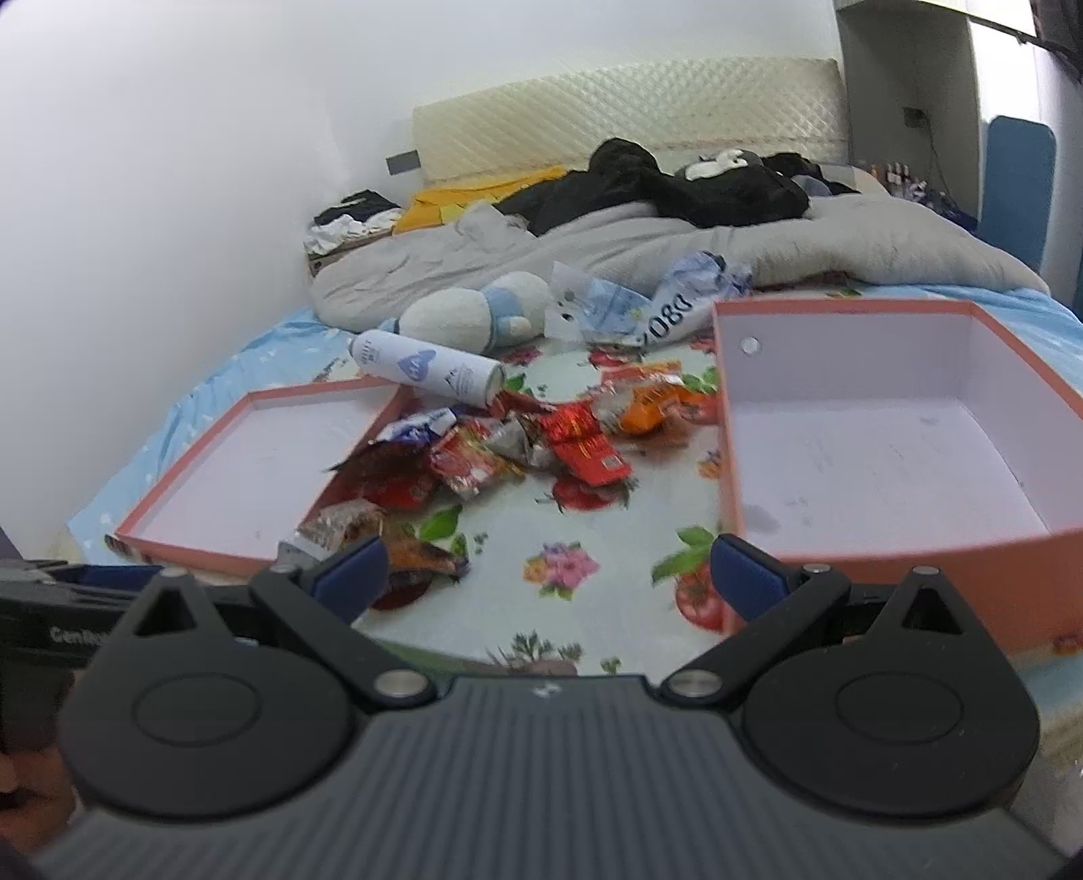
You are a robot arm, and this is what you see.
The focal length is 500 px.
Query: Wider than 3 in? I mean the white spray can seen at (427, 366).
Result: nope
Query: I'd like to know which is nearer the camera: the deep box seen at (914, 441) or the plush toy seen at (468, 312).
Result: the deep box
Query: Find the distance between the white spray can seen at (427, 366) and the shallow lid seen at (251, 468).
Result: 11.1 in
